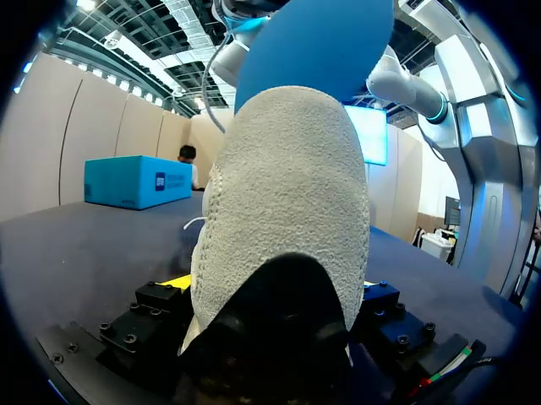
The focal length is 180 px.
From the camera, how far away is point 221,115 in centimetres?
240.4

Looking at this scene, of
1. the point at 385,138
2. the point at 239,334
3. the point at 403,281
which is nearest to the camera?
the point at 239,334

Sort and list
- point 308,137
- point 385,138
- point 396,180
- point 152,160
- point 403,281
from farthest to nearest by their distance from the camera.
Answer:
1. point 396,180
2. point 385,138
3. point 152,160
4. point 403,281
5. point 308,137

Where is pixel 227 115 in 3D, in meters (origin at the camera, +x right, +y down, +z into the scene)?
(-0.612, -1.377, 2.384)

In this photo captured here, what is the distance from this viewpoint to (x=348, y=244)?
0.065 meters

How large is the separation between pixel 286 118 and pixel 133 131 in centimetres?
245.8

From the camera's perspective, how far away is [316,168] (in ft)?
0.228

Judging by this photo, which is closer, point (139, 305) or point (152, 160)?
point (139, 305)

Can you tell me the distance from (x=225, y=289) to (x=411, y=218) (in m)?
3.259

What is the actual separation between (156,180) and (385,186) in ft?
8.261

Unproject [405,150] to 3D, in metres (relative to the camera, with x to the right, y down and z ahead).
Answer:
(2.113, -0.871, 2.068)

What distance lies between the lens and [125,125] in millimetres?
1453

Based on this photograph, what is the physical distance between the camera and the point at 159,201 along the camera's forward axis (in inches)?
18.50

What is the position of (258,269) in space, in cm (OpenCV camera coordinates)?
(-0.4, 2.2, 6.0)

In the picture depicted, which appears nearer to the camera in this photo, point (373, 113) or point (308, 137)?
point (308, 137)

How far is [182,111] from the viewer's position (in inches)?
188.36

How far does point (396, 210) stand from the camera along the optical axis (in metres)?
2.160

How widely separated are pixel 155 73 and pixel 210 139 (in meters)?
3.274

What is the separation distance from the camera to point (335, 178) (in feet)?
0.229

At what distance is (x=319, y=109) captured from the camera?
7.6 cm

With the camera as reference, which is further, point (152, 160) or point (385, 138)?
point (385, 138)

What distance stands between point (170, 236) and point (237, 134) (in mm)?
231

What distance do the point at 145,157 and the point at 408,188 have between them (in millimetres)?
3099
